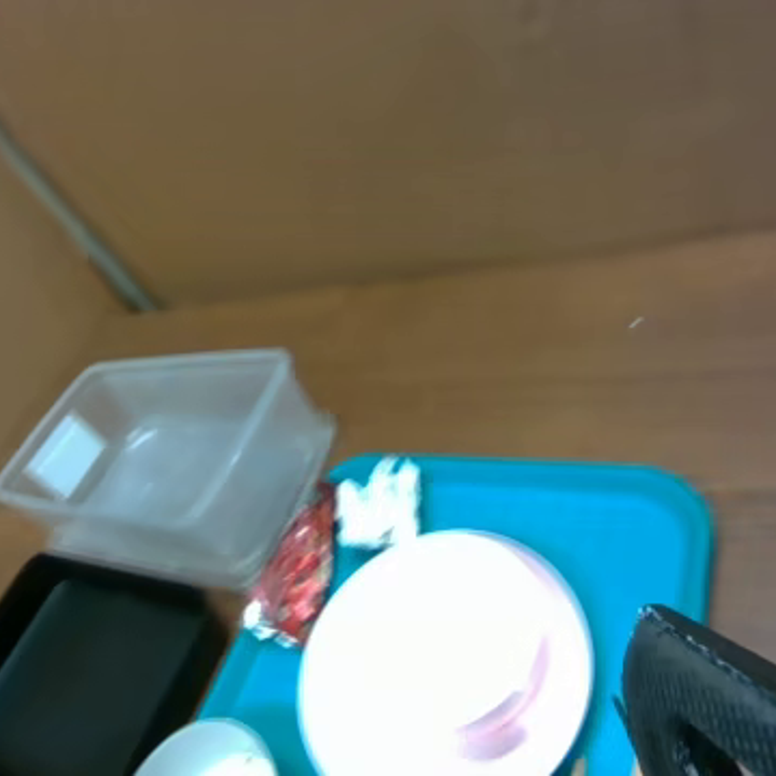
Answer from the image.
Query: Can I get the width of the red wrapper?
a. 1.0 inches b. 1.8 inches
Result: b
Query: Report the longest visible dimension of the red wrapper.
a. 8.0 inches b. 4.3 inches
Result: b
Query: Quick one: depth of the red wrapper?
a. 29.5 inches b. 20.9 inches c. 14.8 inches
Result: b
